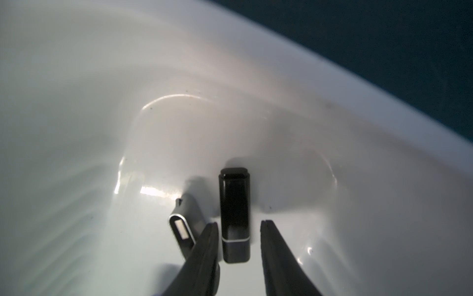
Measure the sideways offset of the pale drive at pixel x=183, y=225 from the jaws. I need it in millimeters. Left: 27 mm
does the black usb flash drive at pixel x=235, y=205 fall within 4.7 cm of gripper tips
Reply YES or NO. YES
